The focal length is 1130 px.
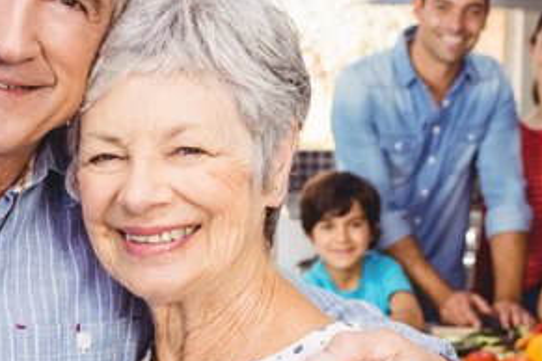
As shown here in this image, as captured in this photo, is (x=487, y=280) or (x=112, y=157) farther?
(x=487, y=280)

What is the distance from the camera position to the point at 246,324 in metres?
1.20

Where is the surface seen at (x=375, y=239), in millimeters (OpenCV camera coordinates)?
(251, 141, 2739)

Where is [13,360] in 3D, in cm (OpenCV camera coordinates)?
(-26, 18, 113)

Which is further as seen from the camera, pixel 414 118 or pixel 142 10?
pixel 414 118

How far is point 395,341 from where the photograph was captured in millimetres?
1134

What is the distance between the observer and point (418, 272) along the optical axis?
2745 mm

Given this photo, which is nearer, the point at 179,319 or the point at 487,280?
the point at 179,319

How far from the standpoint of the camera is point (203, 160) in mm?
1110

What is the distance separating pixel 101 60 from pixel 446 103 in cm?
185

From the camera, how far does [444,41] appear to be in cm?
274

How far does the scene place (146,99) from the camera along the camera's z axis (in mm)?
1088

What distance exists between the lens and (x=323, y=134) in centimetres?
671

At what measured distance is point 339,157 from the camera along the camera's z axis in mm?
2908

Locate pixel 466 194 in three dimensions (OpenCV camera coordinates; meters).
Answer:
(0.51, 0.04, 2.98)

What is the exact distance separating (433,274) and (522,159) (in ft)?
1.36

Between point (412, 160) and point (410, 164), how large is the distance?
0.01 meters

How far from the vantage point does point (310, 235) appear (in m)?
2.67

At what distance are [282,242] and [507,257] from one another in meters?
1.57

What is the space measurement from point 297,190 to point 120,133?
12.8 feet

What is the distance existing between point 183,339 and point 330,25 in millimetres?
5450
